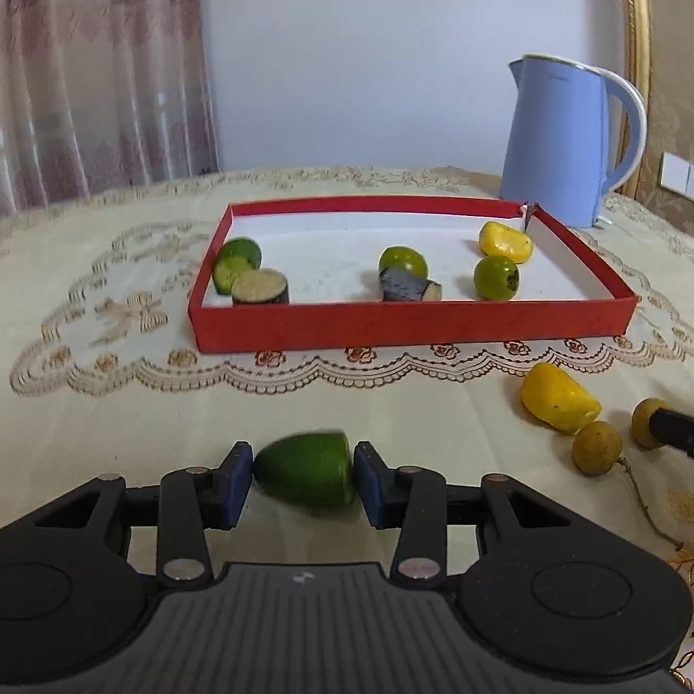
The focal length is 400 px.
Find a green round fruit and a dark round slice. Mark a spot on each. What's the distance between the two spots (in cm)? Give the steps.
Green round fruit: pixel (497, 276), depth ≈ 25.2 cm
Dark round slice: pixel (265, 285), depth ≈ 22.7 cm
Gap in the image plane ≈ 15.7 cm
Depth gap = 25.2 − 22.7 = 2.5 cm
Distance = √(gap in the image plane² + depth gap²) = √(15.7² + 2.5²) = 15.9 cm
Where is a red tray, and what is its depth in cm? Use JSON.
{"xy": [574, 271], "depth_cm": 29.3}
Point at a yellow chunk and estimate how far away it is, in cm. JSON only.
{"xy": [550, 394], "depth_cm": 17.2}
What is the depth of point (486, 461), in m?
0.167
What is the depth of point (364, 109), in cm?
103.7
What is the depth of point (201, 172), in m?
1.261
